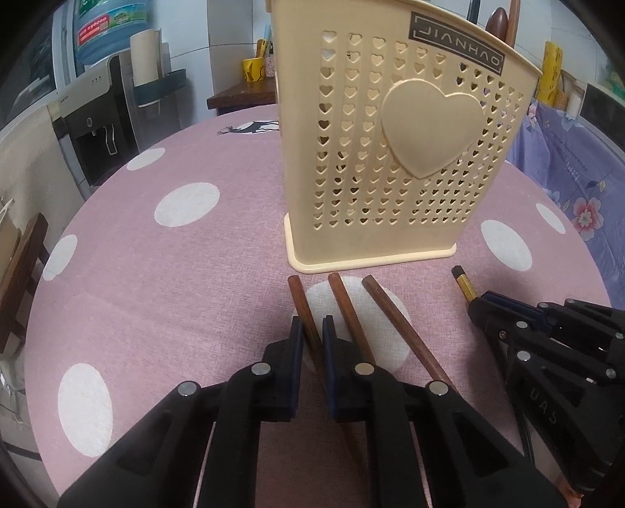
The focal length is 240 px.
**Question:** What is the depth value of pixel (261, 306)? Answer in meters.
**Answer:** 0.138 meters

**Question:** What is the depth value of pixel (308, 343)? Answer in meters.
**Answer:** 0.124 meters

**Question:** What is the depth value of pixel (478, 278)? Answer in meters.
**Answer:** 0.154 meters

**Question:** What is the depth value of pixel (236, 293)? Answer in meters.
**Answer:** 0.144 meters

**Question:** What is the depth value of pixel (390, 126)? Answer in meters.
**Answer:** 0.082 meters

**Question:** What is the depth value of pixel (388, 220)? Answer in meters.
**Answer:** 0.131 meters

